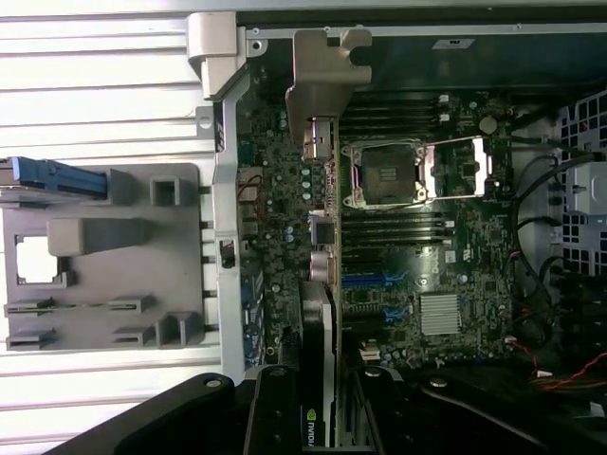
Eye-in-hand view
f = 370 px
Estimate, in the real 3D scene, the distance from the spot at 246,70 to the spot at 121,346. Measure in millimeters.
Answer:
324 mm.
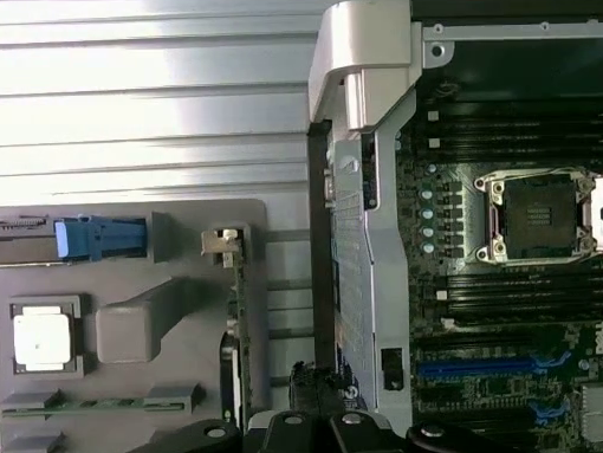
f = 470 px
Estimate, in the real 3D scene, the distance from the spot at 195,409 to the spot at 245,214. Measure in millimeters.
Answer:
163 mm.
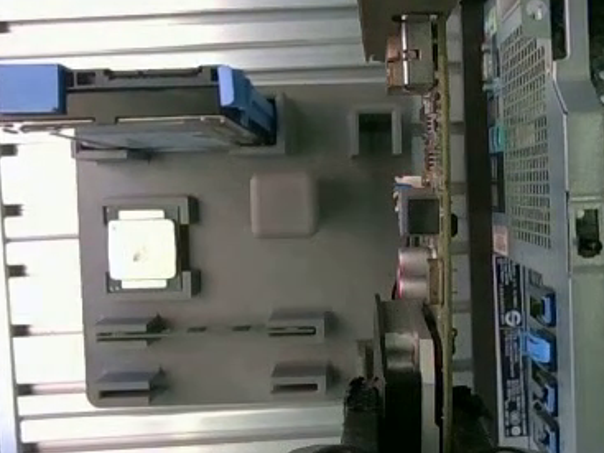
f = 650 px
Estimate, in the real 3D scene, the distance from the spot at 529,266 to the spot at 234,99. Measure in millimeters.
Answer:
169 mm.
